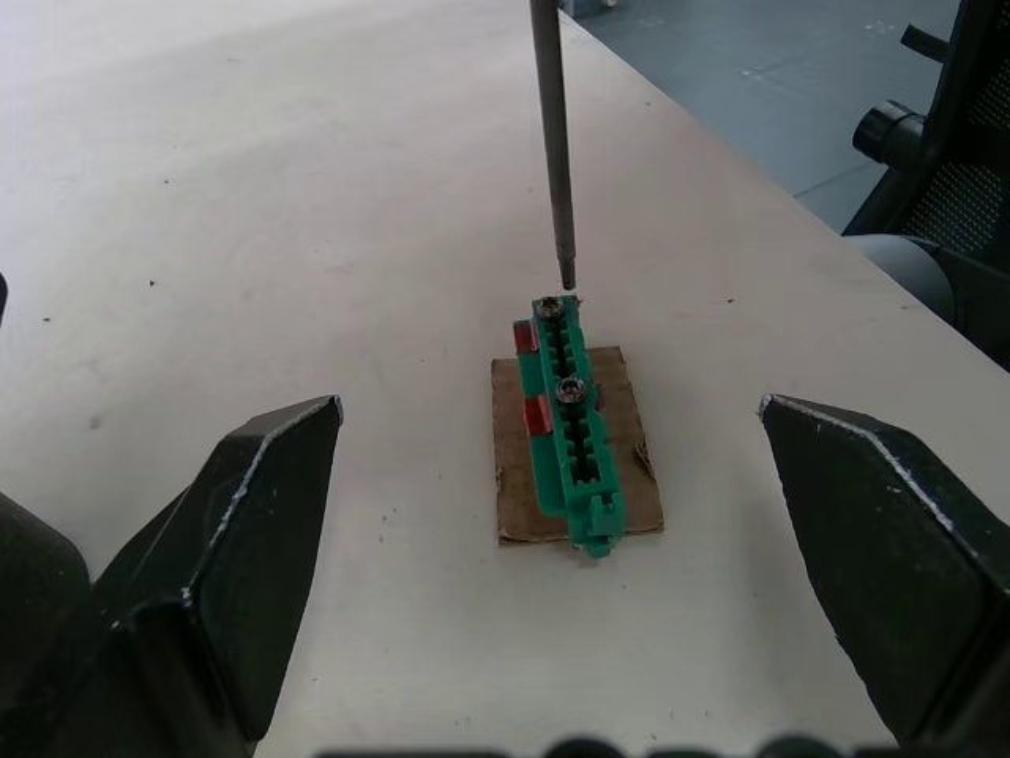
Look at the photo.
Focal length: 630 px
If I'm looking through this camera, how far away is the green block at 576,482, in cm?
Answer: 9.7 cm, roughly.
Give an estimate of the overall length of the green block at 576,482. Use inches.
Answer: around 1.8 in
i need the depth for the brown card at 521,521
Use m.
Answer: Somewhere near 0.105 m.
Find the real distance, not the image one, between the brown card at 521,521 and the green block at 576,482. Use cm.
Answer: ~1.4 cm
